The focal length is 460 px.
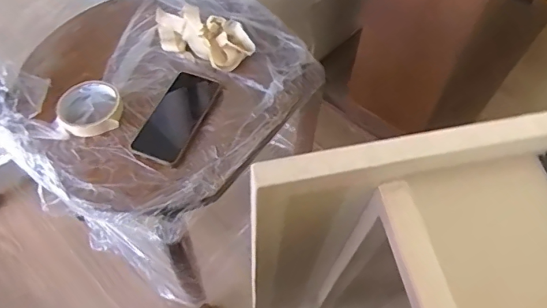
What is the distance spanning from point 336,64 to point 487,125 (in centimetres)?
99.1

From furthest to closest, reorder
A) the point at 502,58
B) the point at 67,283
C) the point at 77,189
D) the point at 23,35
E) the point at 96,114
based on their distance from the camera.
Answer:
the point at 502,58 → the point at 67,283 → the point at 23,35 → the point at 96,114 → the point at 77,189

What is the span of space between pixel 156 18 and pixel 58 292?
2.171 ft

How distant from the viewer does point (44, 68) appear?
0.761 metres

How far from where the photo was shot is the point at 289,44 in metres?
0.773

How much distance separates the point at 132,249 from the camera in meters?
0.811

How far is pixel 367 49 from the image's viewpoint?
3.637 feet

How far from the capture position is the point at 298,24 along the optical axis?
3.452 feet

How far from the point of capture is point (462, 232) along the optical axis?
15.21 inches

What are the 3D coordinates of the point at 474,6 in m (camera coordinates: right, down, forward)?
(0.419, -0.310, 0.964)

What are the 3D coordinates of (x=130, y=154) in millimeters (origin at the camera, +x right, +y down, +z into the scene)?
(-207, 0, 666)

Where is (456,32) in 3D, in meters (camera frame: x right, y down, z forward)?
(0.399, -0.265, 1.004)

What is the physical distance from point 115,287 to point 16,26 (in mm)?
572

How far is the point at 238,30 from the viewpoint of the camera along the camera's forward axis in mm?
725

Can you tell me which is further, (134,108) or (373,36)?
(373,36)

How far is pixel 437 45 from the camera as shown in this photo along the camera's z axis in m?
1.033

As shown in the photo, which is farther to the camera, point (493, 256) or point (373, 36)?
point (373, 36)

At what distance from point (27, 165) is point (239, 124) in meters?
0.305

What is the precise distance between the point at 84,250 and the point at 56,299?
4.65 inches

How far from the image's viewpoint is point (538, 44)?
57.95 inches

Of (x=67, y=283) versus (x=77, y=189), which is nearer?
(x=77, y=189)

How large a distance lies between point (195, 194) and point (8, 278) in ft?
2.250

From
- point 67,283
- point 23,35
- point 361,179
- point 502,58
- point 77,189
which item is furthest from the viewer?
point 502,58
